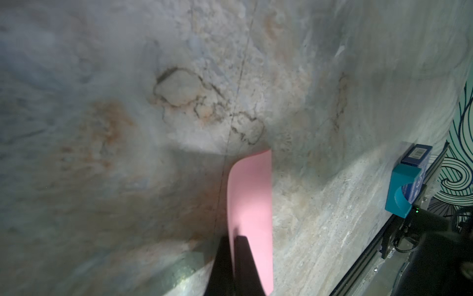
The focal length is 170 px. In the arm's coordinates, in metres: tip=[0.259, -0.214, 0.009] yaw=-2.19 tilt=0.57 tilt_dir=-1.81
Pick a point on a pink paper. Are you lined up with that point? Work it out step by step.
Pink paper: at (250, 189)
Spot straight below the gripper: (229, 239)
Gap right in the picture ≈ 0.013 m
Gap up in the picture ≈ 0.028 m
Picture right, in the arm's axes = (cos(yaw), sin(yaw)) = (cos(-2.19), sin(-2.19)) = (-0.580, -0.814)
Picture up, in the arm's axes = (-sin(yaw), cos(yaw)) = (0.814, -0.580)
Move = gap right × picture right + gap up × picture up = 0.013 × (-0.580, -0.814) + 0.028 × (0.814, -0.580) = (0.015, -0.027) m
Target = tip + move = (0.259, -0.214) + (0.015, -0.027) = (0.274, -0.241) m
Distance to move = √(0.015² + (-0.027)²) = 0.031 m
Lined up (within 0.02 m)? 0.031 ≥ 0.02, so no
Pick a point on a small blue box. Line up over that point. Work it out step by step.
Small blue box: at (416, 158)
Spot straight below the gripper: (229, 239)
Gap right in the picture ≈ 0.321 m
Gap up in the picture ≈ -0.004 m
Picture right, in the arm's axes = (cos(yaw), sin(yaw)) = (cos(-2.19), sin(-2.19)) = (-0.580, -0.814)
Picture up, in the arm's axes = (-sin(yaw), cos(yaw)) = (0.814, -0.580)
Move = gap right × picture right + gap up × picture up = 0.321 × (-0.580, -0.814) + (-0.004) × (0.814, -0.580) = (-0.189, -0.259) m
Target = tip + move = (0.259, -0.214) + (-0.189, -0.259) = (0.070, -0.473) m
Distance to move = √((-0.189)² + (-0.259)²) = 0.321 m
Lined up already (within 0.02 m)? 0.321 ≥ 0.02, so no
